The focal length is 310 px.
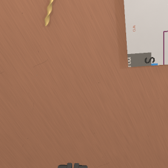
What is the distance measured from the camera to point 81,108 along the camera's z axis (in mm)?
462

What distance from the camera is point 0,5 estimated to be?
37.6 cm

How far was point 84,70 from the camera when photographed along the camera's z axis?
42.2 cm

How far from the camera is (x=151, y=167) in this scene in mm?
526

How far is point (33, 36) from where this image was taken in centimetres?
39.8
